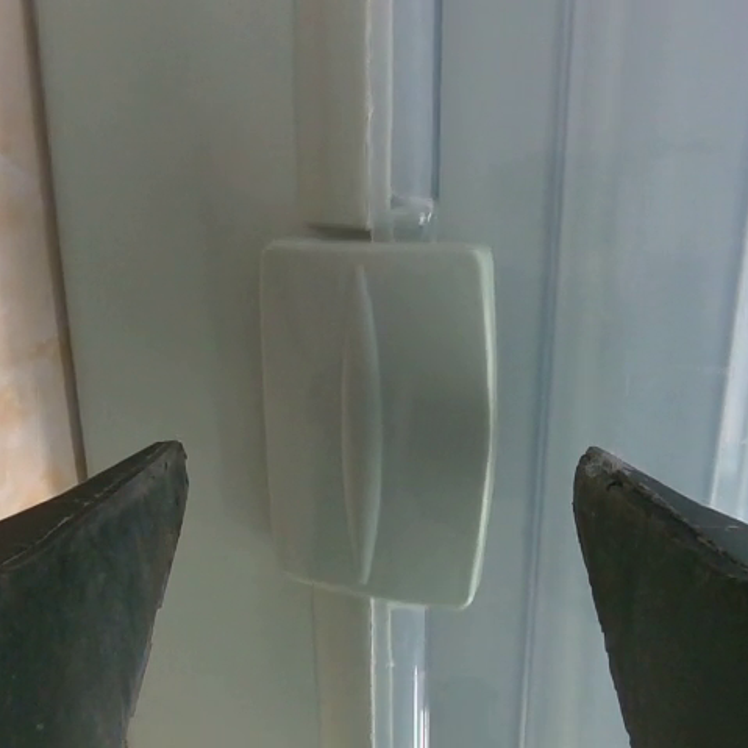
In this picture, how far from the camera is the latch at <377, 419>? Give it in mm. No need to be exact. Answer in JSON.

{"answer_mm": 161}

